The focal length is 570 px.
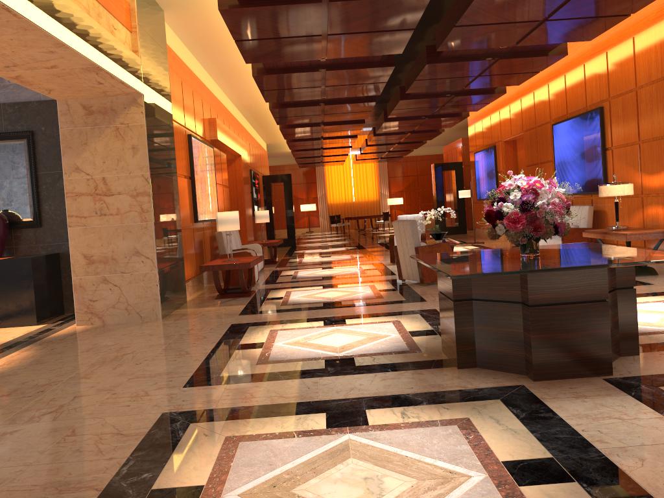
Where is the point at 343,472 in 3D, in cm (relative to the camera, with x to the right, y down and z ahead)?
(5, 113, 263)

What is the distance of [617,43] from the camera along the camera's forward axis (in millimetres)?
9056

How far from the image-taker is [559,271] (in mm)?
3546

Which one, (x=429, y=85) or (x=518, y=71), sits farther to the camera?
(x=429, y=85)

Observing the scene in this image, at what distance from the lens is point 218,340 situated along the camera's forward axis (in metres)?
5.60

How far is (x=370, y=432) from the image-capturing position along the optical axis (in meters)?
3.07

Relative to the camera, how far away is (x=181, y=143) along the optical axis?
892 cm

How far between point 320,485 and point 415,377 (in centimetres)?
159

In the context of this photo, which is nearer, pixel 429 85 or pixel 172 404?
pixel 172 404

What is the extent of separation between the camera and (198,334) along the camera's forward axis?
5956 mm

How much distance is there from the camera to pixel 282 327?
6045mm

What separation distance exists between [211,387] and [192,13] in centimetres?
615

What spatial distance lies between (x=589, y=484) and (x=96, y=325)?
235 inches

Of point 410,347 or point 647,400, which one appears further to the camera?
point 410,347

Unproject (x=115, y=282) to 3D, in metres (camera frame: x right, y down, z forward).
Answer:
(-2.63, 0.68, 6.97)

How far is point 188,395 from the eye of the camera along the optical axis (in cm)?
393

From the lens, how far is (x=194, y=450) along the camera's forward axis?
3.00 meters

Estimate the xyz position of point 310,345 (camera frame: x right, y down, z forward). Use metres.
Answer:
(-0.19, 1.07, 5.14)

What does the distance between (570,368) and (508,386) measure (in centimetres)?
43

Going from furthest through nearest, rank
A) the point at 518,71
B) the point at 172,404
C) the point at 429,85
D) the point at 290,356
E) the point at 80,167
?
the point at 429,85, the point at 518,71, the point at 80,167, the point at 290,356, the point at 172,404

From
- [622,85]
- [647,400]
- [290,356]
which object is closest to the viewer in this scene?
[647,400]

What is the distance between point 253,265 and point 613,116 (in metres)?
6.24

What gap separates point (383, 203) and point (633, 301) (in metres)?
27.2
